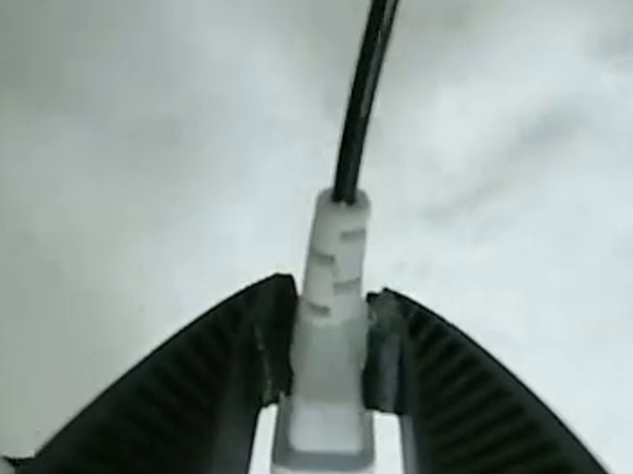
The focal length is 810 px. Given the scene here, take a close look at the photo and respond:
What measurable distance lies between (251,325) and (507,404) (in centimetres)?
3.8

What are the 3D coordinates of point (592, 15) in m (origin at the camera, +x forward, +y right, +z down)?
(0.126, 0.044, -0.035)

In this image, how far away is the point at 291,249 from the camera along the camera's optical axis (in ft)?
0.532

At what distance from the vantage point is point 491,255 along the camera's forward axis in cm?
15.5

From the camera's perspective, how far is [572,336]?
16.3 cm

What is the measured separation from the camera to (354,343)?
0.122 m

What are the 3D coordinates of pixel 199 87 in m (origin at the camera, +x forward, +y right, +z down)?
(0.145, -0.021, -0.027)

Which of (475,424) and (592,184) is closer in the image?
(475,424)

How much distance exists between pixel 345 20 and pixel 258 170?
1.34 inches

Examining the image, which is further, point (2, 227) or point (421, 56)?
point (2, 227)

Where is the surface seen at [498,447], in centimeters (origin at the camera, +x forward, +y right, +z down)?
(9.6, 2.2, 2.5)

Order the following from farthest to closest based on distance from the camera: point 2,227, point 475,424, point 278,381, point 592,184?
point 2,227
point 592,184
point 278,381
point 475,424

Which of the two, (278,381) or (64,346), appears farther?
(64,346)

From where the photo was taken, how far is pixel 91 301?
0.178 m

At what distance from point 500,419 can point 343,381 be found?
28 millimetres

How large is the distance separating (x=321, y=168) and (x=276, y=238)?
0.063ft

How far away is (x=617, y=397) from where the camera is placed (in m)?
0.170

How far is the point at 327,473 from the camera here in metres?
0.123

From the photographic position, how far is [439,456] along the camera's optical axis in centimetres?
9.7

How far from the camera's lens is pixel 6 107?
0.154 meters

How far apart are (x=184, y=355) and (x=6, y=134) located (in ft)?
0.229

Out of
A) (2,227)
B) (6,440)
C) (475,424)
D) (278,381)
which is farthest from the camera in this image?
(6,440)

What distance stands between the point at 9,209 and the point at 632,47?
0.122 meters
